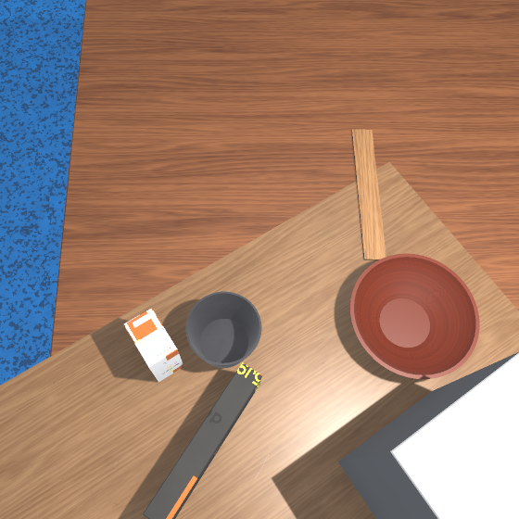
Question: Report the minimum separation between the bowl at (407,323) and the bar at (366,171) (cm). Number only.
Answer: 2.8

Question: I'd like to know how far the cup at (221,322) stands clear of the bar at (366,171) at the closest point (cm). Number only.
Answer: 16.1

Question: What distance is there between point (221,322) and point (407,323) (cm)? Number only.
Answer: 20.9

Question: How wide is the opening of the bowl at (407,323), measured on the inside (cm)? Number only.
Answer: 13.1

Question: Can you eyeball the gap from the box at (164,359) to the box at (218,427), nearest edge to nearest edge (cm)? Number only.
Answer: 5.5

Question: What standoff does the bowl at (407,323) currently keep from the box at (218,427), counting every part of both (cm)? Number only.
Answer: 10.9

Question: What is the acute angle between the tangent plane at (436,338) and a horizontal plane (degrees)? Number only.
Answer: 36

